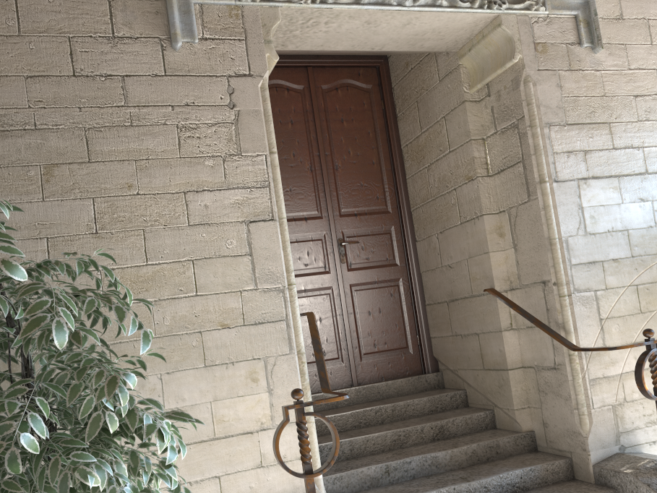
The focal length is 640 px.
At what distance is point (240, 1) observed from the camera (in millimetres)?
2684

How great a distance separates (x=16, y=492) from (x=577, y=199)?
2.66m

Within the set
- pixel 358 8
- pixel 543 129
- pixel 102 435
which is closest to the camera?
pixel 102 435

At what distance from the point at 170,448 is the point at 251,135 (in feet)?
4.55

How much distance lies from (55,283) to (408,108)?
8.25ft

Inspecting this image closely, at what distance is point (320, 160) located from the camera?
400 centimetres

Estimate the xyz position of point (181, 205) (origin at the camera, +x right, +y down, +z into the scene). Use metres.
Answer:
(-0.57, -0.16, 2.48)

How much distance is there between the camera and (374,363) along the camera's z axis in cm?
390

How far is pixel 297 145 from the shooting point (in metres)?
3.98

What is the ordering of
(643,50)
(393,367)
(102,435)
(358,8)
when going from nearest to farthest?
(102,435) → (358,8) → (643,50) → (393,367)

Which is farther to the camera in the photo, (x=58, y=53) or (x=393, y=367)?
(x=393, y=367)

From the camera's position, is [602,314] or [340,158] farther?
[340,158]

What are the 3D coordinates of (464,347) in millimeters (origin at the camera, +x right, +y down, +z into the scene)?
(780, 579, 3662)

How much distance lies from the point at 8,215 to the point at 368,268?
268 centimetres

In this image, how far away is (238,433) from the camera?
240 cm

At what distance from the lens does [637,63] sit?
338cm

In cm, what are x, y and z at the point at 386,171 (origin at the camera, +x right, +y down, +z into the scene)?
(37, -48, 415)

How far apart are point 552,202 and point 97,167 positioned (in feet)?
6.69

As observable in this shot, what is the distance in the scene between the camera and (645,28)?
343cm

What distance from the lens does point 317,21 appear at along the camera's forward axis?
9.62ft

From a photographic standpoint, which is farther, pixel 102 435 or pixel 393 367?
pixel 393 367

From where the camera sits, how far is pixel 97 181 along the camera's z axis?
239 cm

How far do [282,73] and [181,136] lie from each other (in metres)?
1.66
